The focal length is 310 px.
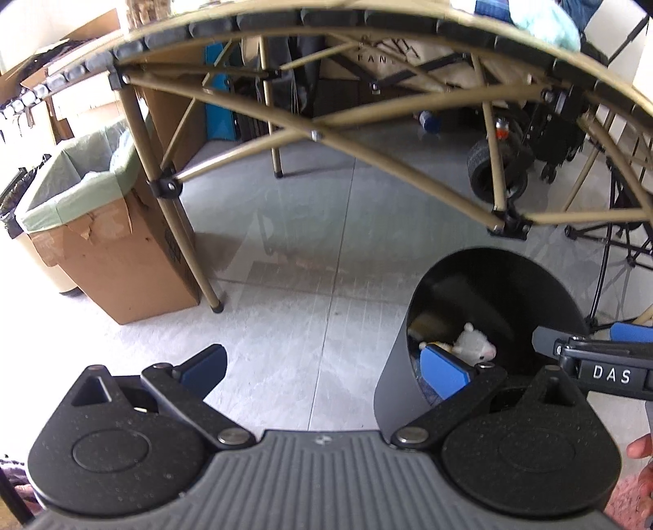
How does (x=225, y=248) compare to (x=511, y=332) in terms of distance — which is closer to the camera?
(x=511, y=332)

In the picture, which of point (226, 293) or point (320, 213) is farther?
point (320, 213)

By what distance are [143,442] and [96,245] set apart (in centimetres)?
44.9

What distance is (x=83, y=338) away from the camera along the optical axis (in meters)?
0.525

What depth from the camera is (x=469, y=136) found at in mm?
974

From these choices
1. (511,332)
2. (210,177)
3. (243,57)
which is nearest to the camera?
(511,332)

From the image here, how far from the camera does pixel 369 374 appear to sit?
500 mm

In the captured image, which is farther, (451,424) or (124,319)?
(124,319)

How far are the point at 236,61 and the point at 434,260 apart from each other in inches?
28.68

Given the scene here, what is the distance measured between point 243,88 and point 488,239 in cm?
78.8

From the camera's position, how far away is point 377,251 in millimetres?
657

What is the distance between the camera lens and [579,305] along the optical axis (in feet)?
1.826

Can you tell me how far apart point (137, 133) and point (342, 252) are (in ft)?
1.565

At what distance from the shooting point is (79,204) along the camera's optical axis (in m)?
0.299

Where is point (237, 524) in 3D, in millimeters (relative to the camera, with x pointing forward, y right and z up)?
(35, -14, -41)

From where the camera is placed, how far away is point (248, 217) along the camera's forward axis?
72.3 cm

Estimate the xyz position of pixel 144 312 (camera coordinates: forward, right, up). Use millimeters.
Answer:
(541, -370, -81)

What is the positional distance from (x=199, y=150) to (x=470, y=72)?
0.861 m

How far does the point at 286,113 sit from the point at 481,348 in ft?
1.275

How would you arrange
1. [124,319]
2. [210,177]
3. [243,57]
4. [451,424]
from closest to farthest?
[451,424] → [124,319] → [243,57] → [210,177]

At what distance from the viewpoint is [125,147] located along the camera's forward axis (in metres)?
0.322

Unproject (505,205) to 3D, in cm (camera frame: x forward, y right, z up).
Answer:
(27.9, 19.1, 7.2)

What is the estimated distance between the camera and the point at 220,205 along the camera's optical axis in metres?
0.753
